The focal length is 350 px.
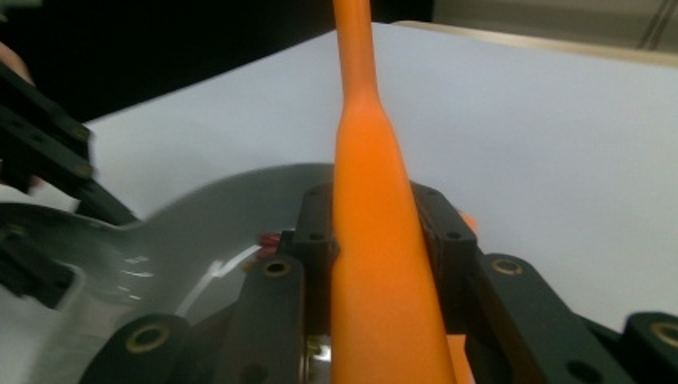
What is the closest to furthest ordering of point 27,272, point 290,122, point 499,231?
point 27,272
point 499,231
point 290,122

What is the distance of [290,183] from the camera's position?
189mm

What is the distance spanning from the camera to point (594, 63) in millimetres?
324

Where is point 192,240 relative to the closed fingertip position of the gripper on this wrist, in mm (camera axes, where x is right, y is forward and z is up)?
(-83, 64, -19)

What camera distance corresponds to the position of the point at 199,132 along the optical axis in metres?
0.303

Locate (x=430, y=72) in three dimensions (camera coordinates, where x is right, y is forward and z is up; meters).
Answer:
(0.093, 0.349, 0.119)

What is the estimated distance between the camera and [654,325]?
56 millimetres

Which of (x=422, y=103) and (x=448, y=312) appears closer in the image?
(x=448, y=312)

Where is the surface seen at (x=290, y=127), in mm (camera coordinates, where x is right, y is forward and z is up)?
(-41, 292, 54)

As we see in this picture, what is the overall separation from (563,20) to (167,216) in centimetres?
145.3

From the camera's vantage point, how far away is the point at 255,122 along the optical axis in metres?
0.306

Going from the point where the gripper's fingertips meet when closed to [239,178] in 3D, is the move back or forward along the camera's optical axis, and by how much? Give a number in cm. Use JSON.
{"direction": "forward", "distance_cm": 7.1}

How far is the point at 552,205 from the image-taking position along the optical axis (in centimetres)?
19.1

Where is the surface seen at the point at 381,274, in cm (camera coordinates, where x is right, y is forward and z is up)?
(0.9, 7.6, -1.8)

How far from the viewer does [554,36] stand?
122.1 cm

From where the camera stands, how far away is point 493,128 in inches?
10.12

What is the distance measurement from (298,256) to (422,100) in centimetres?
26.0

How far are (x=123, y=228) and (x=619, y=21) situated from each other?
1458mm

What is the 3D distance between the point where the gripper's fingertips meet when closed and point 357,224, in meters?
0.026

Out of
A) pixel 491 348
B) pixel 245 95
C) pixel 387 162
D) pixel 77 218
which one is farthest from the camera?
pixel 245 95

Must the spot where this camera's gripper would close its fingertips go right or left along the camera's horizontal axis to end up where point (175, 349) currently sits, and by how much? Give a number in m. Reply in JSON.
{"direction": "left", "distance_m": 0.034}

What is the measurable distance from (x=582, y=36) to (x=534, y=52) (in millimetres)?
1085

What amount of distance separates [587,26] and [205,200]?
4.686ft

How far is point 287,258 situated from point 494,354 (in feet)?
0.144

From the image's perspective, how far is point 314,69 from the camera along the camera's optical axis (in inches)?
15.43

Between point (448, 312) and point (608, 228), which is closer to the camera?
point (448, 312)

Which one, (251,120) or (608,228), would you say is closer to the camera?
(608,228)
